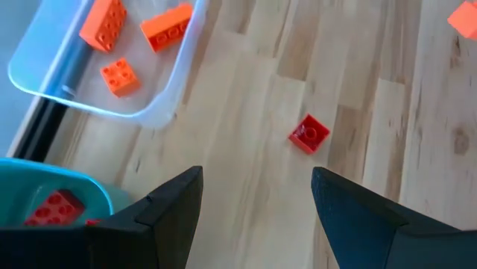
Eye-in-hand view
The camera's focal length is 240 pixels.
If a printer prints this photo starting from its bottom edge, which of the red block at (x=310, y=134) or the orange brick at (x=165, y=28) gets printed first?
the red block
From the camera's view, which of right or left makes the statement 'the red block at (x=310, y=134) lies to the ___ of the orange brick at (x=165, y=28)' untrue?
left
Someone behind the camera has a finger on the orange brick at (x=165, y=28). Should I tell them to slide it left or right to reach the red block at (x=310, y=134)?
right
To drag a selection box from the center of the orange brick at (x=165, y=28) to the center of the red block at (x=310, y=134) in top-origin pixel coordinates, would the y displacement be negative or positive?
positive
